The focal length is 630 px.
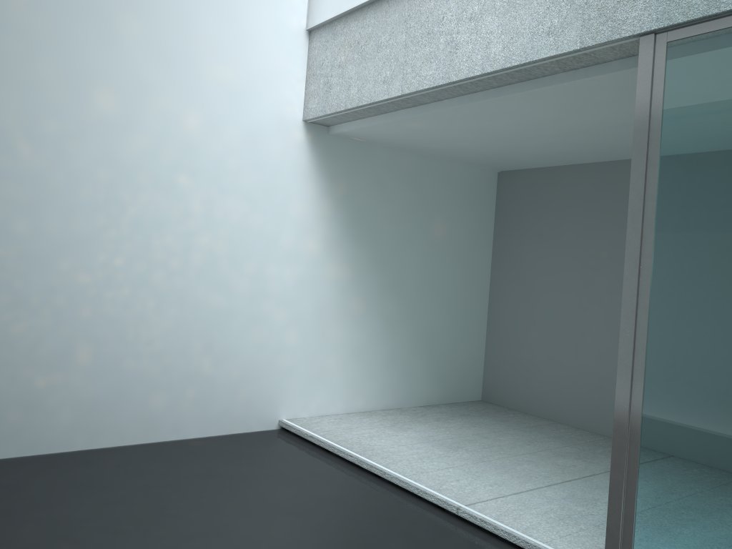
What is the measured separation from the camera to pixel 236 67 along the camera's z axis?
4.04m

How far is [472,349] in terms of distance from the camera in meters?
5.43

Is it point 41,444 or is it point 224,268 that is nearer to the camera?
point 41,444

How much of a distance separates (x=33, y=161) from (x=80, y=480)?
165 cm

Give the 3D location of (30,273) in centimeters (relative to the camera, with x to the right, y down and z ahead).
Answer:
(-178, 11, 336)

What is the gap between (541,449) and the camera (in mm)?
4075

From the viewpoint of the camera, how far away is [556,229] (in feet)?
16.5

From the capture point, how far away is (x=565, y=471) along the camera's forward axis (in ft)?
11.9

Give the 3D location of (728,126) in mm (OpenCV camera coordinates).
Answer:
(1225, -428, 2144)

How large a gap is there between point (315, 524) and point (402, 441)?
1.30 meters

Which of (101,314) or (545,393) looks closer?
(101,314)

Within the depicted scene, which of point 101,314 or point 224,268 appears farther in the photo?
point 224,268

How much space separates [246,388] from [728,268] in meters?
2.97

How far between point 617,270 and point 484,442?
159 centimetres

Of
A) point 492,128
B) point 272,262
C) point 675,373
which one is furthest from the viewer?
point 272,262

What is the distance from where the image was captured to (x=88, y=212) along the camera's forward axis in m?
3.53

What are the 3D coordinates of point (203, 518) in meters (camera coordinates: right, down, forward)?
(-0.71, 1.16, 2.75)

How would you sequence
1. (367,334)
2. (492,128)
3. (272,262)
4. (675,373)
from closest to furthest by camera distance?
(675,373)
(492,128)
(272,262)
(367,334)

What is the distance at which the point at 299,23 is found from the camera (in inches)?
169

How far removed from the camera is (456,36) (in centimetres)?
319

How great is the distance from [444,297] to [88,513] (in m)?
3.19

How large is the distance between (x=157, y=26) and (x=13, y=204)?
1311 millimetres

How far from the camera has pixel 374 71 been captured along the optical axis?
3.72 meters
